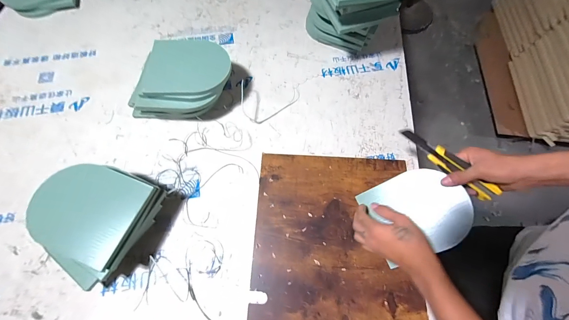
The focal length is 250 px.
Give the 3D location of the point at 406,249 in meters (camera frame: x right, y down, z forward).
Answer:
(0.181, 0.133, 0.377)

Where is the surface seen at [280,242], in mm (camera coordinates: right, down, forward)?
(-8, 161, 498)

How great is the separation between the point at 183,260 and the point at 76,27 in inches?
28.32

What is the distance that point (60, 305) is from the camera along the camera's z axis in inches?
17.58

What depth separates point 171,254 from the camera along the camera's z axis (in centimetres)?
48.5

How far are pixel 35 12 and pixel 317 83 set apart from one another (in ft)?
2.728

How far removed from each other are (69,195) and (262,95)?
42.8cm

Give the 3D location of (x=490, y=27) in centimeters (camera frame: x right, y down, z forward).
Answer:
(147.7, -94.8, 180.9)

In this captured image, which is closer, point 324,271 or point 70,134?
point 324,271

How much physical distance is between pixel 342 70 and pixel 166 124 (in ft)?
1.529

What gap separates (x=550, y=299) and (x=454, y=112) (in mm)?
1651

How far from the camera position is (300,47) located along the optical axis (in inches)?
27.74

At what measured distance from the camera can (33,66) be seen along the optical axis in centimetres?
64.7

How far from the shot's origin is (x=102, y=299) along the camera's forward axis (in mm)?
451

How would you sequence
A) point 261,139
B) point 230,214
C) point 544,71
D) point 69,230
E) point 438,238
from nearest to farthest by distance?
point 69,230 < point 438,238 < point 230,214 < point 261,139 < point 544,71

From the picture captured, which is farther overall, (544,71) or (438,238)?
(544,71)

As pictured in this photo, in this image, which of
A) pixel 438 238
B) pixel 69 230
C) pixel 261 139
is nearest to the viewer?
pixel 69 230

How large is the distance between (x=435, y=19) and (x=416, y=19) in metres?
0.185

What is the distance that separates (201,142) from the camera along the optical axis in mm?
576

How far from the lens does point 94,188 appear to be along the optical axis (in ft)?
1.400

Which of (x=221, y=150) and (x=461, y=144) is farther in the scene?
(x=461, y=144)

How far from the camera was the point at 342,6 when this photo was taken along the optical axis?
489 millimetres

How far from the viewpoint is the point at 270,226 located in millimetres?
509
